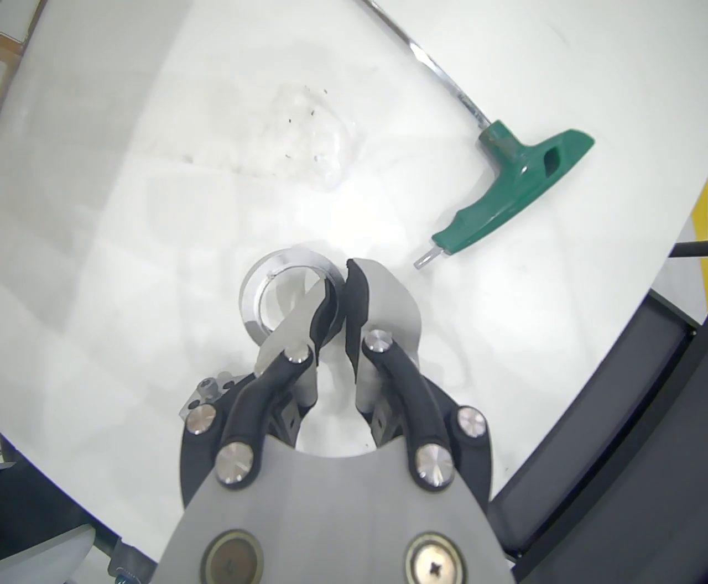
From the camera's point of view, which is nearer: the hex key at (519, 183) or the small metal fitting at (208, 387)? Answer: the hex key
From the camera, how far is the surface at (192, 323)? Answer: 16 centimetres
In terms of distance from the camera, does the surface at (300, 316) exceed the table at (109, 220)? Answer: nope
